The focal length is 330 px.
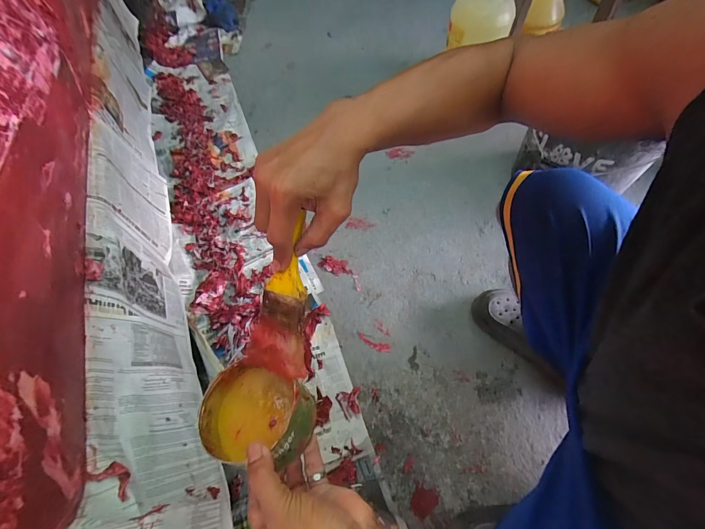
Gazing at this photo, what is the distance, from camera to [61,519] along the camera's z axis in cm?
26.3

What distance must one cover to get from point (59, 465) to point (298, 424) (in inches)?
7.95

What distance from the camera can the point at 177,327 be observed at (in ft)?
1.90

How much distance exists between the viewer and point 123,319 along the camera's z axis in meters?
0.46

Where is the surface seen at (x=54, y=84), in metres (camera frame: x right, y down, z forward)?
(-0.446, -0.269, 0.493)

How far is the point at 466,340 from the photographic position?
0.71 metres

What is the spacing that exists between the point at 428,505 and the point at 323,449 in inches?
8.00

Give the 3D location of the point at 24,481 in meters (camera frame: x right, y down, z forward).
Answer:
(-0.237, 0.157, 0.239)

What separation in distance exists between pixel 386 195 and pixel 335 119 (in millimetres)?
604

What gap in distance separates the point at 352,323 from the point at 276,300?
430 mm

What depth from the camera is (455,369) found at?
678mm

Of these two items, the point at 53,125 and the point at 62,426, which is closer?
the point at 62,426

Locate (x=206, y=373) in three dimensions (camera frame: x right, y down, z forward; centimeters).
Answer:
(-30.8, 23.0, 69.4)

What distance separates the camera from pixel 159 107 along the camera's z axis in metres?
1.19

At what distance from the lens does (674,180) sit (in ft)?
0.70

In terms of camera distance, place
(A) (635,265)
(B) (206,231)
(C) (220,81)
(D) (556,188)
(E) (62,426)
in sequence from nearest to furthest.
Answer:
(A) (635,265), (E) (62,426), (D) (556,188), (B) (206,231), (C) (220,81)

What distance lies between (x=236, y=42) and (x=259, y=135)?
64.2cm

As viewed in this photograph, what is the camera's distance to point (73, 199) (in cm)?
46.2

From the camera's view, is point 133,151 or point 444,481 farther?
point 133,151

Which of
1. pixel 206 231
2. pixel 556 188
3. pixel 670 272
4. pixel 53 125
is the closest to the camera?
pixel 670 272

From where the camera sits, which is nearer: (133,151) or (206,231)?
(133,151)

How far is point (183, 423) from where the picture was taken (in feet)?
1.54

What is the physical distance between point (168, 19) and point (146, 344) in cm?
165.5
